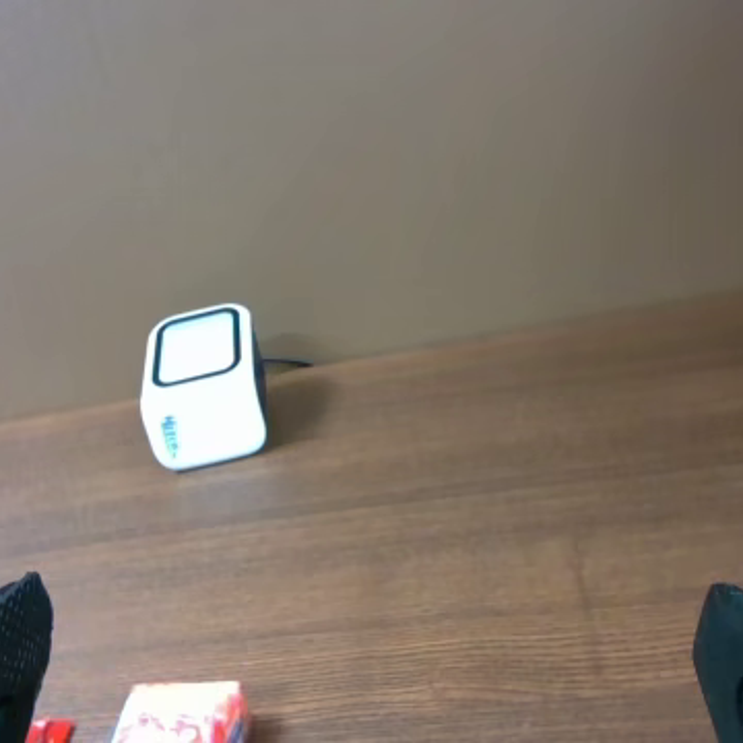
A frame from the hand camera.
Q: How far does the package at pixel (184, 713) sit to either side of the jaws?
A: left: 7.5 centimetres
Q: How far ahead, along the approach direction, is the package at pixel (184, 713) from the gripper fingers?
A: ~11.0 centimetres
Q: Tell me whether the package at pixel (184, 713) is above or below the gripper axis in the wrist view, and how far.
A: down: 16.1 centimetres
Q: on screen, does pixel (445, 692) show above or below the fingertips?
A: below
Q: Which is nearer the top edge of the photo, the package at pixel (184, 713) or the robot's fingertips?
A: the robot's fingertips
